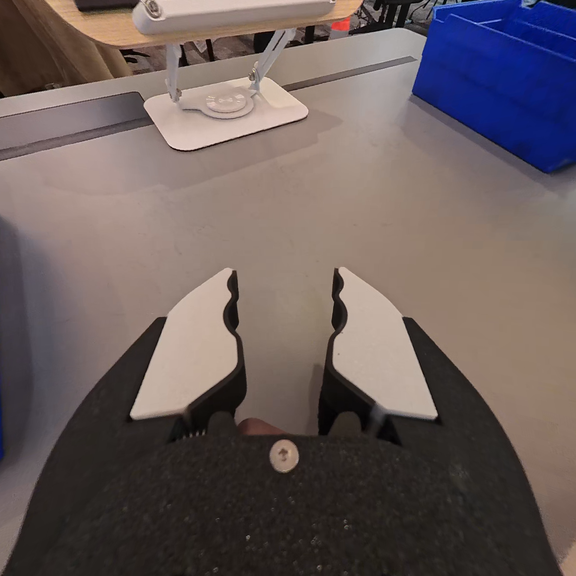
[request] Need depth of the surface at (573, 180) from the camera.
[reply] 0.32 meters
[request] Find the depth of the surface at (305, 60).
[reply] 0.50 meters
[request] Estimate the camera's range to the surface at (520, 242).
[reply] 0.26 meters
